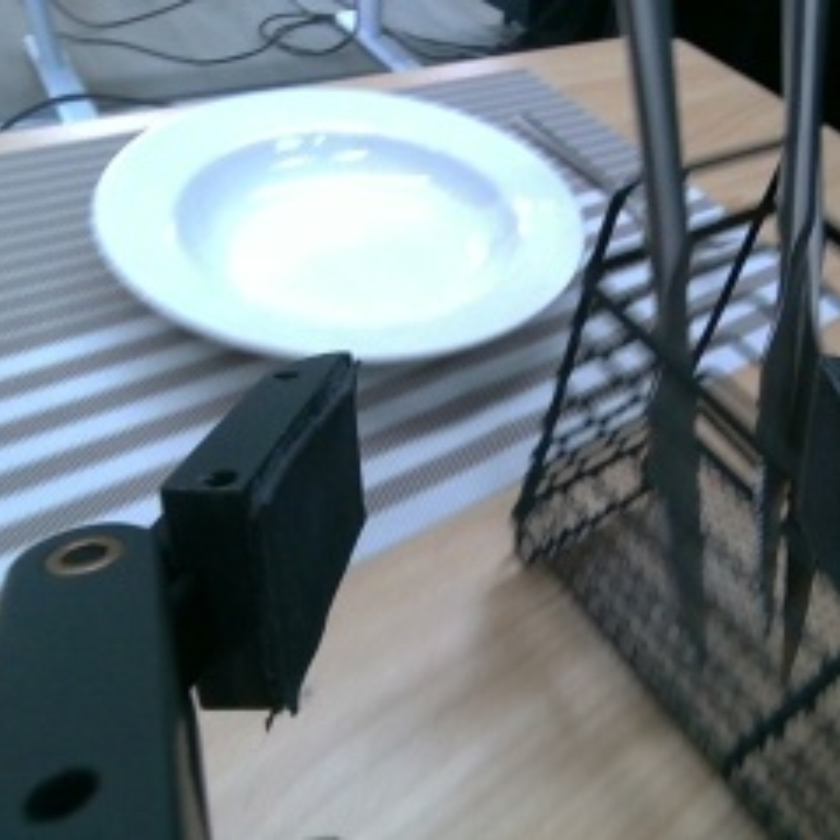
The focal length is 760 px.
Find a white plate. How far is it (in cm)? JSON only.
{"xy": [327, 218], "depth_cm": 37.4}
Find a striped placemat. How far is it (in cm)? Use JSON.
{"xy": [8, 400], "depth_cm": 27.8}
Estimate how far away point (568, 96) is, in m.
0.532
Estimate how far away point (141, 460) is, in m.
0.271
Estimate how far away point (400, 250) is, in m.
0.367
